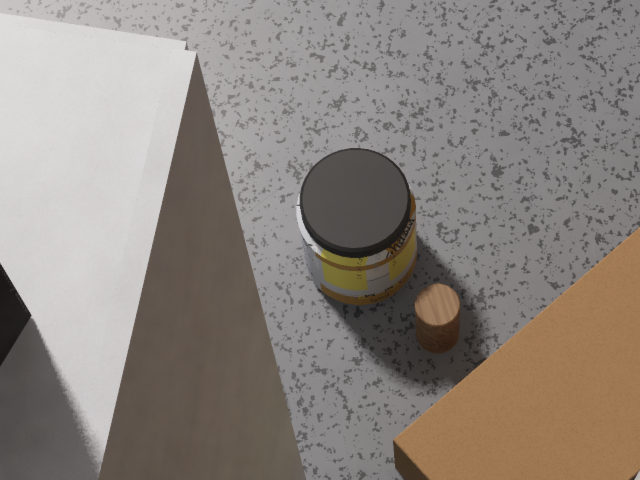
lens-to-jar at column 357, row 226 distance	4.2 feet
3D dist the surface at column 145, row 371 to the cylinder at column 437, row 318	1.9 feet
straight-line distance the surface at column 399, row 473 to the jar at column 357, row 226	0.5 feet
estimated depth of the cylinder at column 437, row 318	4.2 feet
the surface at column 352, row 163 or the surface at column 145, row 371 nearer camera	the surface at column 145, row 371
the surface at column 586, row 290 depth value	4.2 feet
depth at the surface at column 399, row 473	4.3 feet
